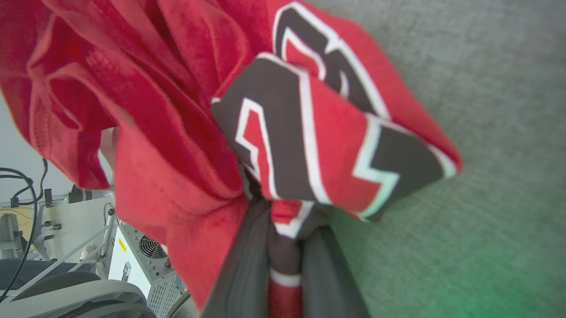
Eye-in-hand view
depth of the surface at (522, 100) 5 centimeters
